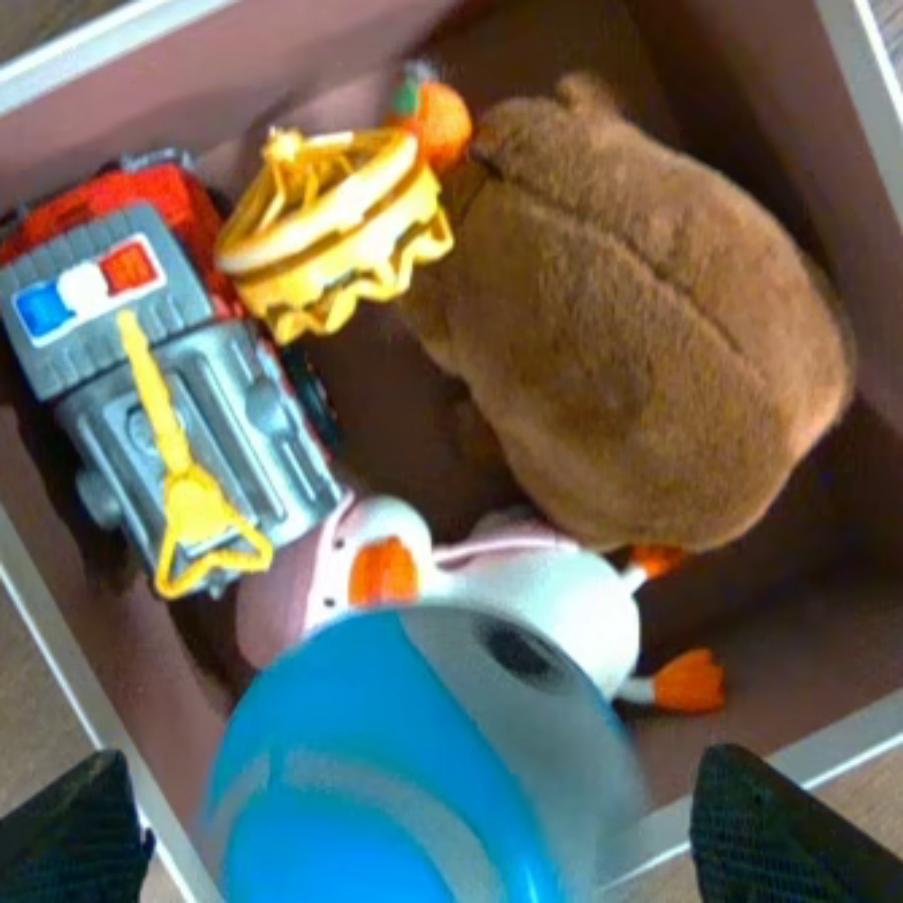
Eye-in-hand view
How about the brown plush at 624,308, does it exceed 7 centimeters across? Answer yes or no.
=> Yes.
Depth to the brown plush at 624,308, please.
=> 16.7 centimeters.
